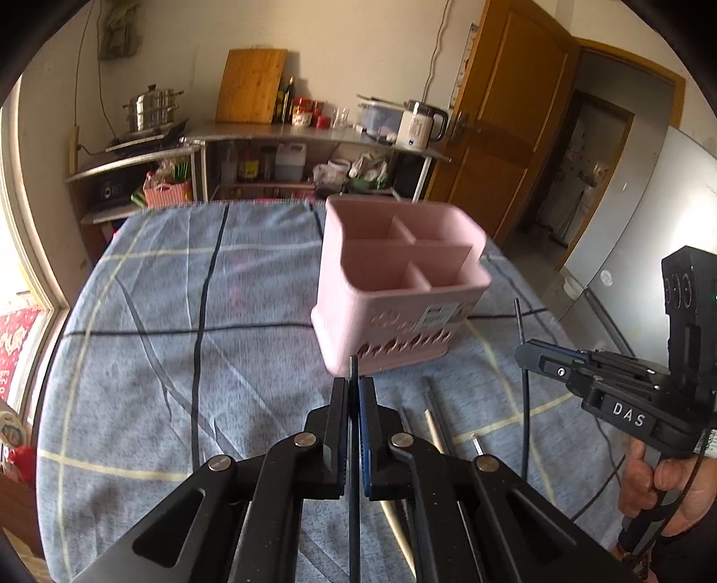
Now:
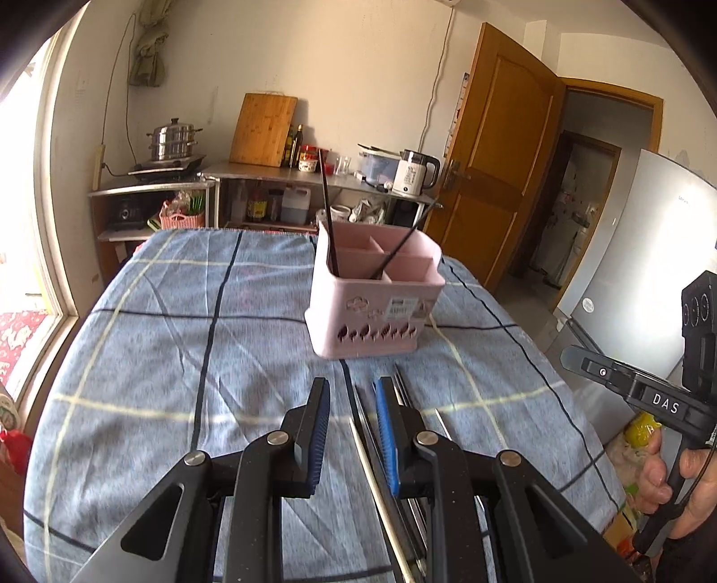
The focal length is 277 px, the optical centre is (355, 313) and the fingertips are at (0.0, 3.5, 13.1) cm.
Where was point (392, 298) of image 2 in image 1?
[428, 308]
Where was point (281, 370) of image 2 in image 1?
[289, 403]
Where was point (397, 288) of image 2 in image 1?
[435, 296]
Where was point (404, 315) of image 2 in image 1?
[439, 322]
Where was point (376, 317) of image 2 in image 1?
[406, 329]
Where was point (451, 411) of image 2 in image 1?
[488, 433]
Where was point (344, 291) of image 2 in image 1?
[368, 307]
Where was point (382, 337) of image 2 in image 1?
[411, 346]
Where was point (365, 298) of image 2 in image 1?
[395, 311]
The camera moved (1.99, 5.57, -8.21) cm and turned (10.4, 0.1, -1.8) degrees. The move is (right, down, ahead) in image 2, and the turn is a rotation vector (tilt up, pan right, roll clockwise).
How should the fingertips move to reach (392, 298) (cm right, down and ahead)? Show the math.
Match in image 1: (428, 308)
Lens distortion: small
Without the rotation = (428, 308) rotated by (-10.4, -0.1, 1.8) degrees = (428, 361)
Parallax in y = 361 - 298 = 63 px
Pixels from centre = 361 - 313 = 48 px
Depth = (focal length × move down - pixels from centre × move ahead) / parallax = (277 × 5.57 - 48 × (-8.21)) / 63 = (1542.89 - (-394.08)) / 63 = 1936.97 / 63 = 30.7 cm
Right of the camera = (x - centre x) × depth / focal length = (392 - 355) × 30.7 / 277 = 4.1 cm
Down from the camera = (y - centre y) × depth / focal length = (298 - 313) × 30.7 / 277 = -1.7 cm
From the fingertips = (right, down, depth) - fingertips = (4.1, -1.7, 30.7) - (0.0, 3.5, 13.1) = (4.1, -5.2, 17.6) cm
Between the fingers? no
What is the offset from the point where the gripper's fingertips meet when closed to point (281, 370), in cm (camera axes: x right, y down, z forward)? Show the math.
Match in image 1: (289, 403)
Lens distortion: small
Without the rotation = (289, 403) rotated by (-10.4, -0.1, 1.8) degrees = (279, 460)
Parallax in y = 460 - 370 = 90 px
Pixels from centre = 460 - 313 = 147 px
Depth = (focal length × move down - pixels from centre × move ahead) / parallax = (277 × 5.57 - 147 × (-8.21)) / 90 = (1542.89 - (-1206.87)) / 90 = 2749.76 / 90 = 30.6 cm
Right of the camera ≈ -8.5 cm
Down from the camera ≈ 6.5 cm
From the fingertips = (right, down, depth) - fingertips = (-8.5, 6.5, 30.6) - (0.0, 3.5, 13.1) = (-8.5, 3.0, 17.5) cm
Between the fingers? no
